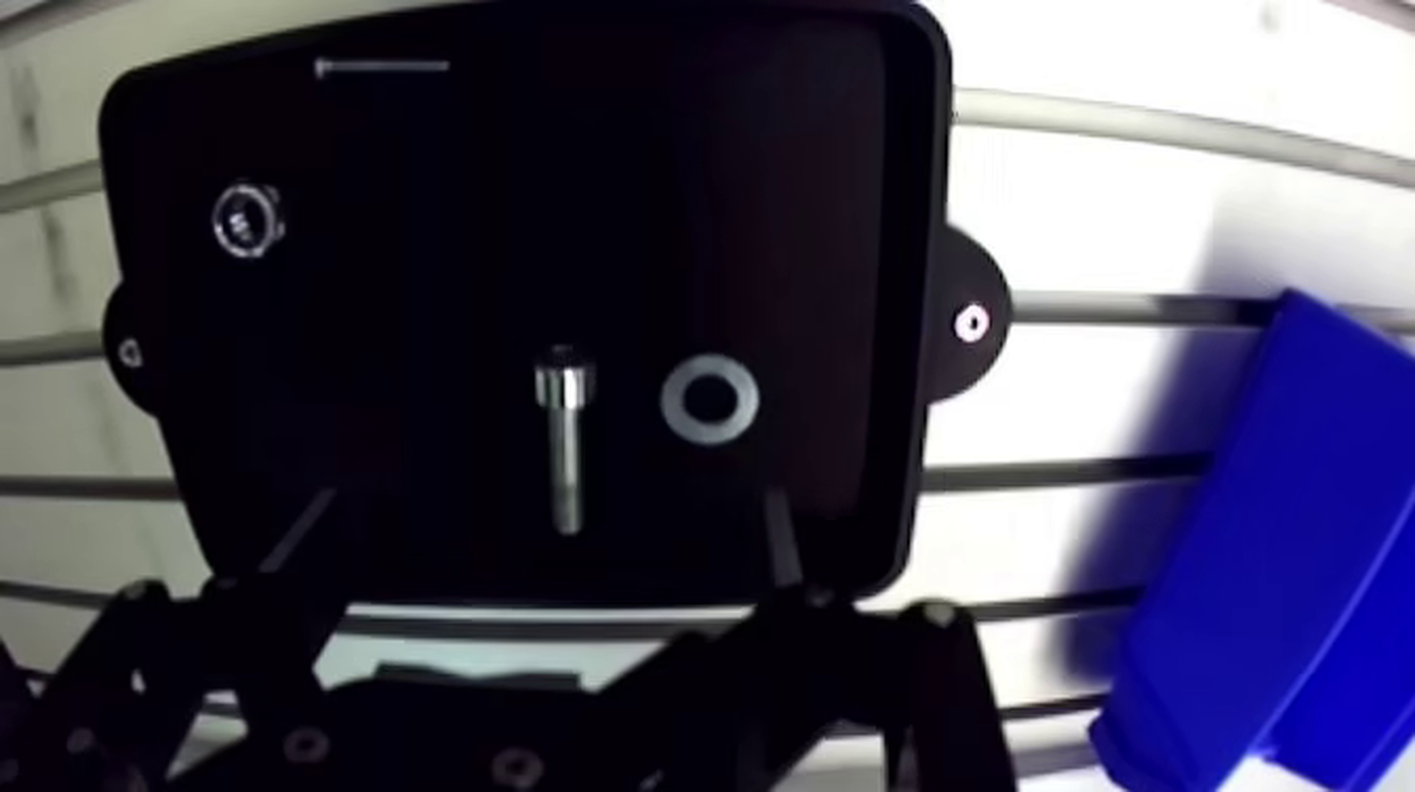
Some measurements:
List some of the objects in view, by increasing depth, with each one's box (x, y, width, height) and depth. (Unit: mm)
1. metal nut: [211, 181, 73, 78]; 168 mm
2. blue plastic bin: [1091, 293, 324, 499]; 170 mm
3. silver hex socket bolt: [535, 345, 59, 190]; 183 mm
4. black tray: [101, 0, 851, 605]; 185 mm
5. metal washer: [661, 354, 99, 93]; 198 mm

